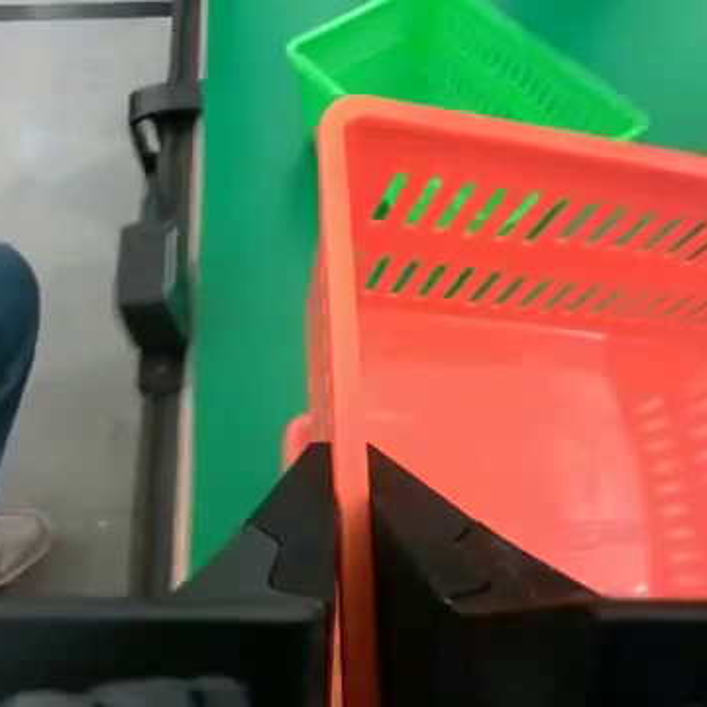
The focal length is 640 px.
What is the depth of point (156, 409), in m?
0.305
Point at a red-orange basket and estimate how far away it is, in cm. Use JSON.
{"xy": [605, 307], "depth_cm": 17.4}
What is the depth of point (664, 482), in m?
0.173
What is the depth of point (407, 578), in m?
0.068
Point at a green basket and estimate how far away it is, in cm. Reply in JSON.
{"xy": [435, 52], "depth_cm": 38.1}
